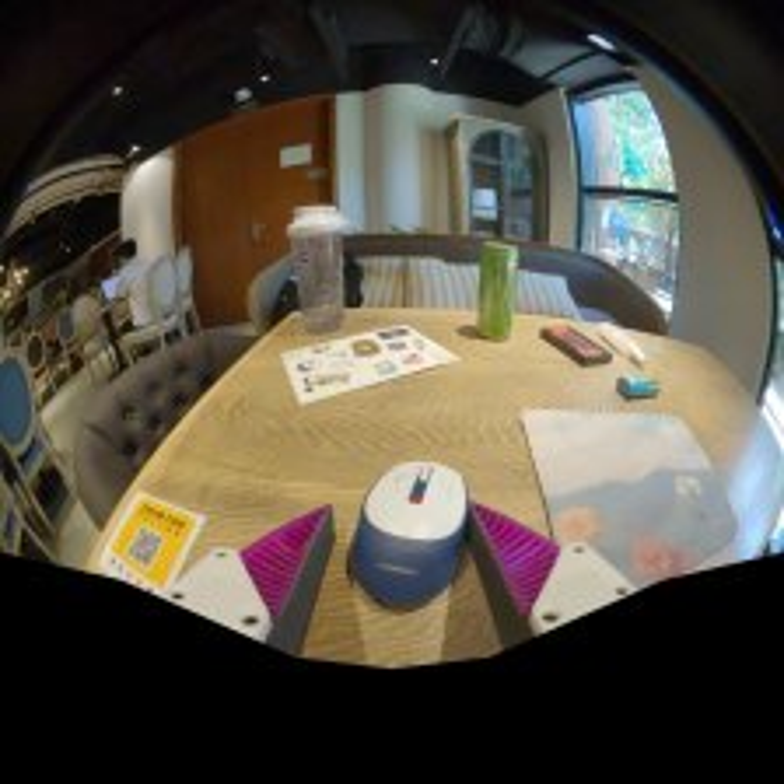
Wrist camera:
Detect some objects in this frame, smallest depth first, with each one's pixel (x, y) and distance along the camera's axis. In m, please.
blue and white computer mouse: [411, 530], 0.150 m
sticker sheet: [334, 369], 0.400 m
green beverage can: [498, 264], 0.404 m
clear plastic bottle: [316, 232], 0.412 m
striped cushion: [428, 281], 1.257 m
striped cushion: [383, 274], 1.339 m
glass door cabinet: [495, 169], 1.985 m

